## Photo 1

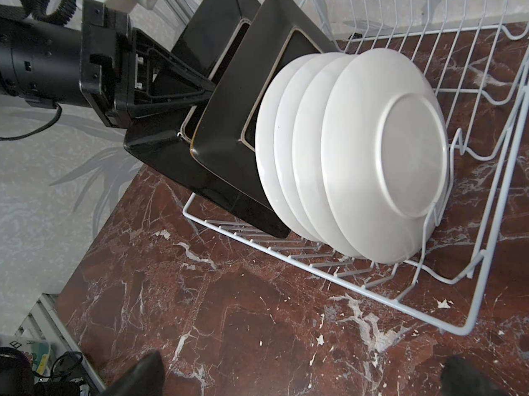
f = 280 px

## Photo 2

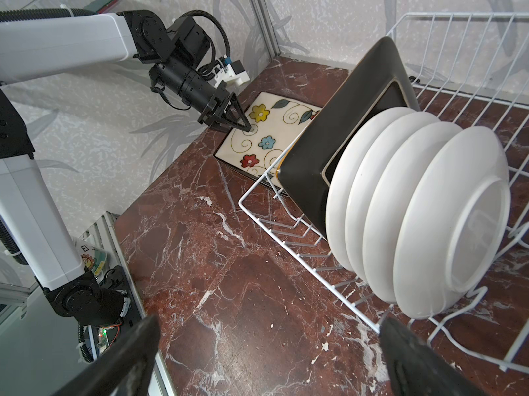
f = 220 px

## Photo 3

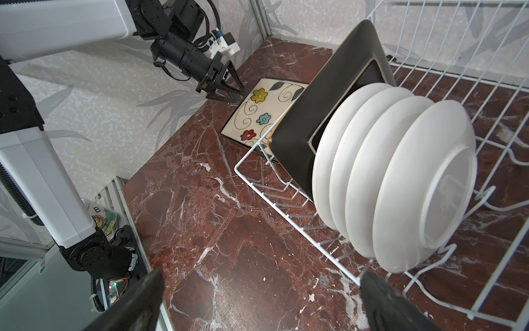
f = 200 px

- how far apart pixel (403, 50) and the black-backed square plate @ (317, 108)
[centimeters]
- 42.2 cm
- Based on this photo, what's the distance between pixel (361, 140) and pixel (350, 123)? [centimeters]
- 2.3 cm
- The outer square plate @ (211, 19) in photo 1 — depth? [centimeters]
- 30.6 cm
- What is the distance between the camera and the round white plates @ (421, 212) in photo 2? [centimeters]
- 18.4 cm
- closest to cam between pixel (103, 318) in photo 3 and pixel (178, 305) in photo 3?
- pixel (103, 318) in photo 3
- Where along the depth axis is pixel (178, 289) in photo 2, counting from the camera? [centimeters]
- 44.9 cm
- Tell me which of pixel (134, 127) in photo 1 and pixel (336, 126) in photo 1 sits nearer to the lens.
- pixel (336, 126) in photo 1
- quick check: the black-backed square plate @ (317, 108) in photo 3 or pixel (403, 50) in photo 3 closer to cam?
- the black-backed square plate @ (317, 108) in photo 3
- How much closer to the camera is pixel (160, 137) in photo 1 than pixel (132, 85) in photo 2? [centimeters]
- 29.7 cm
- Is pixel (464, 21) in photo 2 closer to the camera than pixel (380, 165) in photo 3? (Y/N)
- N
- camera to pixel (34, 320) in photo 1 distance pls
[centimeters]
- 67.9 cm
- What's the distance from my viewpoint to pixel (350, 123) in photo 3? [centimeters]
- 22.3 cm
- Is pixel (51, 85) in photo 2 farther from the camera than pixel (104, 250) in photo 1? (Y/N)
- N
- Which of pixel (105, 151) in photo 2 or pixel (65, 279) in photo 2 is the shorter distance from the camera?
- pixel (65, 279) in photo 2
